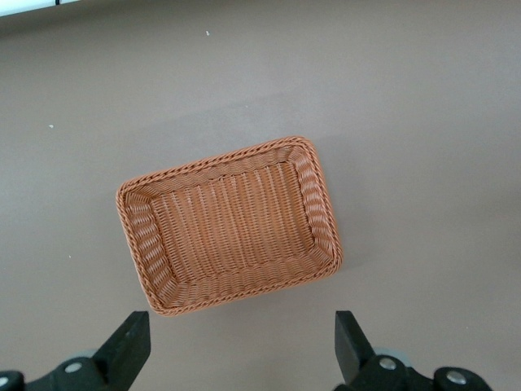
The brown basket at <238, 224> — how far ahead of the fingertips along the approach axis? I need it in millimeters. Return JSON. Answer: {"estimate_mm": 416}
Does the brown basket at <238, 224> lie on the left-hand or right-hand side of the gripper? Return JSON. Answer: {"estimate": "left"}
